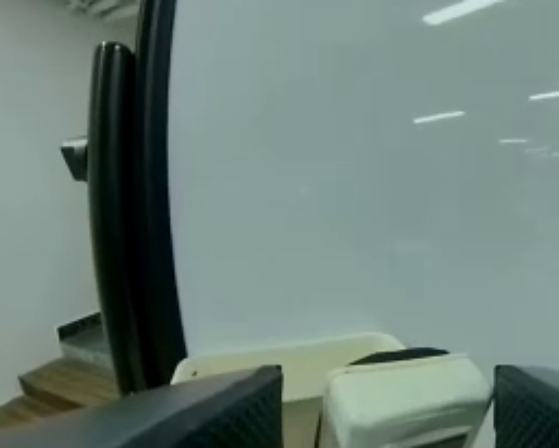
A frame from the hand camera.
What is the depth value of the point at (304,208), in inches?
7.5
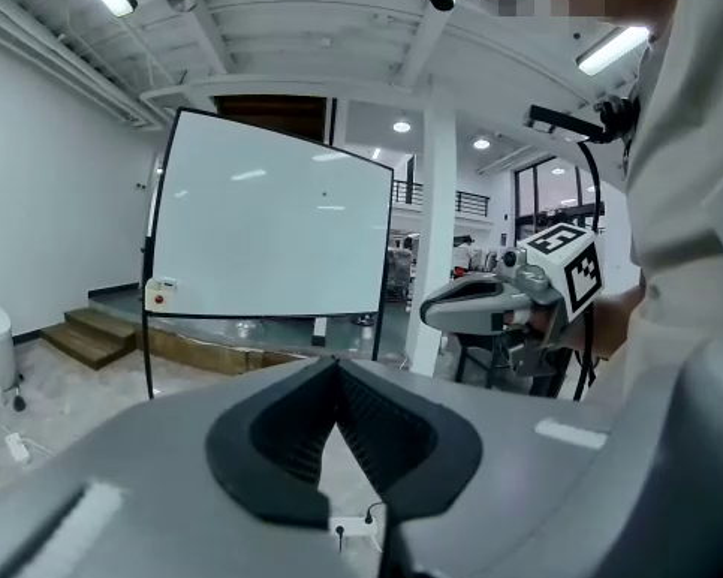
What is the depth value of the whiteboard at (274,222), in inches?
36.8
